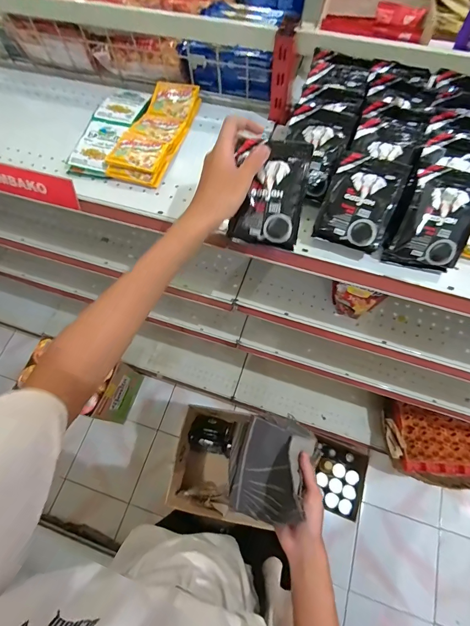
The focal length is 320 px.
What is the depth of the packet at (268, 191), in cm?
40.4
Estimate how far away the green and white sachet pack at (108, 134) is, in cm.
59.9
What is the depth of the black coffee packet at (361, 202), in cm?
44.8
